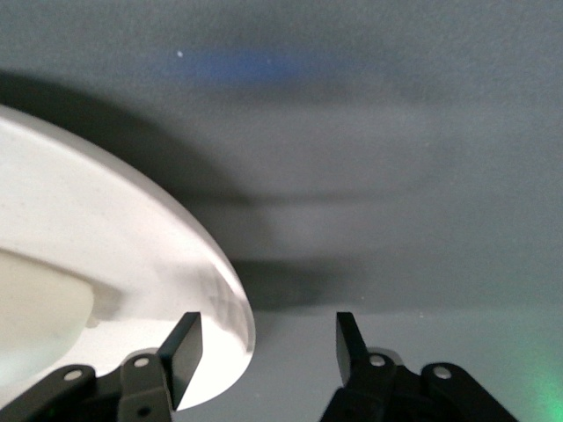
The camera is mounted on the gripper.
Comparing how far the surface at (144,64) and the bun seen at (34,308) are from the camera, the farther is the bun seen at (34,308).
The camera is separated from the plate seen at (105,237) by 13.4 cm.
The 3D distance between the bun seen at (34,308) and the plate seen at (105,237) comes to 4.5 cm.
